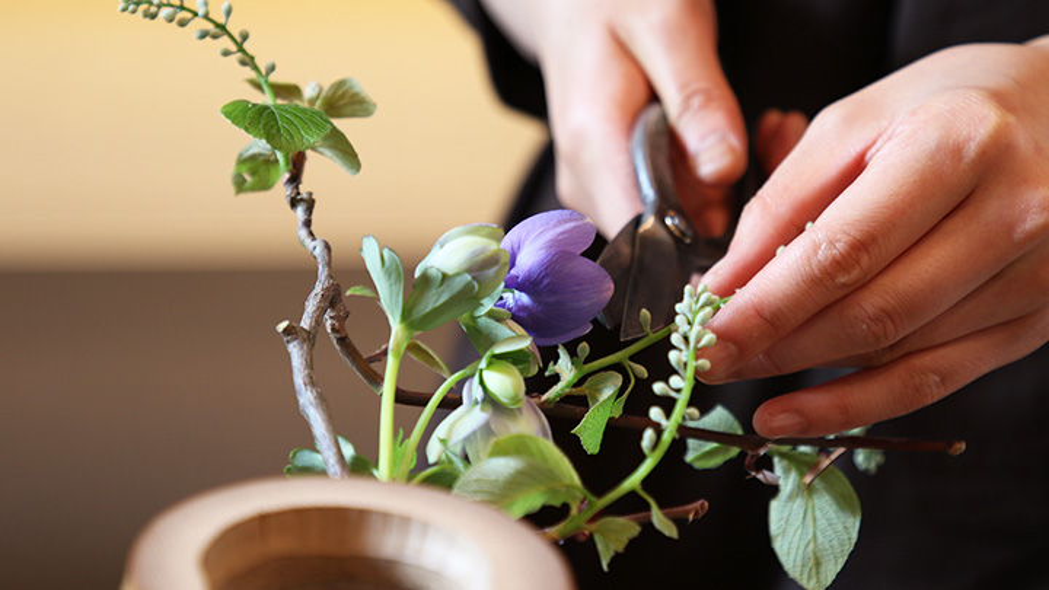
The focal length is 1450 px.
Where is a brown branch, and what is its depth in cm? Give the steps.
Position in the image: (312, 324)
Endpoints: (300, 152), (329, 475)
Span in pixels = √((329 - 300)² + (475 - 152)²) = 324 px
Real span ≈ 9.5 cm
Distance = focal length · real span / span in pixels = 1450 · 9.5 / 324 = 42.5 cm
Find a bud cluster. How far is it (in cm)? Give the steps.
Position in the image: (682, 353)
Endpoints: (649, 453), (705, 286)
Span in pixels = √((705 - 649)² + (453 - 286)²) = 176 px
Real span ≈ 5.2 cm
Distance = focal length · real span / span in pixels = 1450 · 5.2 / 176 = 42.8 cm
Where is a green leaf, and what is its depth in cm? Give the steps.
Position in the image: (517, 485)
Endpoints: (459, 480), (583, 493)
Span in pixels = √((583 - 459)² + (493 - 480)²) = 125 px
Real span ≈ 3.4 cm
Distance = focal length · real span / span in pixels = 1450 · 3.4 / 125 = 39.4 cm
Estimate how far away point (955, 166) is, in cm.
59.7
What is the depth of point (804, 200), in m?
0.653
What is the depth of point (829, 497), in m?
0.507
